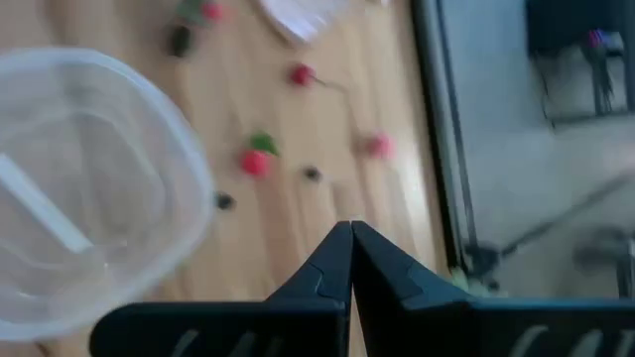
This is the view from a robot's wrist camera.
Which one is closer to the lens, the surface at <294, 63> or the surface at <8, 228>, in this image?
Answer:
Pretty sure it's the surface at <8, 228>.
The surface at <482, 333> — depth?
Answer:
Maybe 3.6 centimetres.
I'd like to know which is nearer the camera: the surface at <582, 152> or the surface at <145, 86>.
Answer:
the surface at <145, 86>
